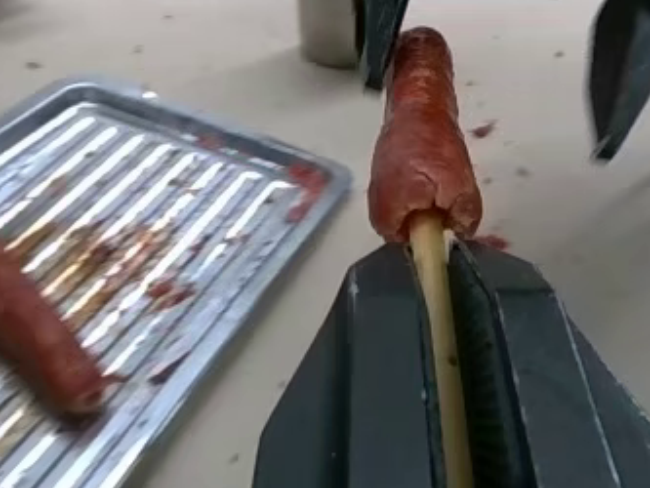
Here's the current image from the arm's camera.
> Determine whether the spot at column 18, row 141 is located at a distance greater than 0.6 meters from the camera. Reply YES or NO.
NO.
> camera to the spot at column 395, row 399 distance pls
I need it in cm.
6.6 centimeters.
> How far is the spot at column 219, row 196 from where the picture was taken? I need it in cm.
30.2 centimeters.
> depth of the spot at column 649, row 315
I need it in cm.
26.0 centimeters.
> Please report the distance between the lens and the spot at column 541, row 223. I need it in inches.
11.8 inches.
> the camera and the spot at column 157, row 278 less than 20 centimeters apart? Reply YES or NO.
NO.
